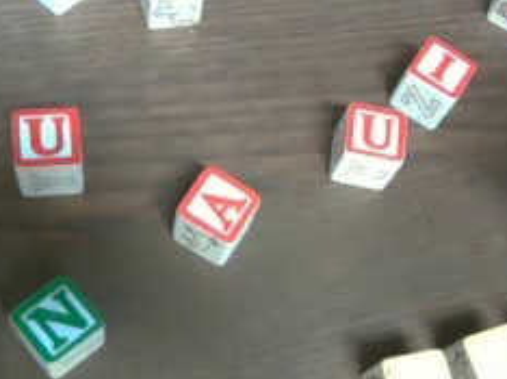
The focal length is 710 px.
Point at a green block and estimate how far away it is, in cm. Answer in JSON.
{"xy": [57, 319], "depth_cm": 28.9}
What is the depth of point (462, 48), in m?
0.416
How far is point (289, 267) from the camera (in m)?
0.346
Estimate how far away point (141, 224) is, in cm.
34.2
